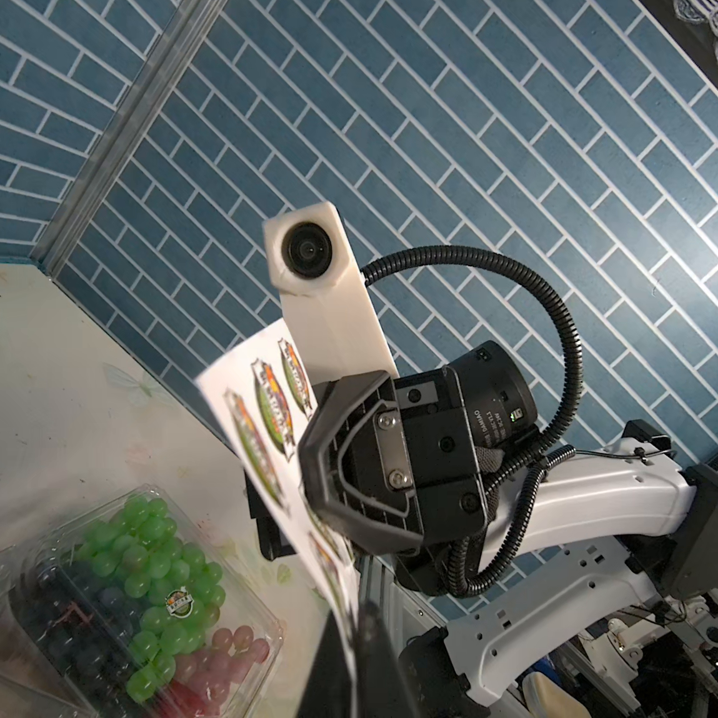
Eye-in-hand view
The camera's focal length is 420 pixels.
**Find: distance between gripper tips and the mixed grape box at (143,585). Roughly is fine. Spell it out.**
twenty-nine centimetres

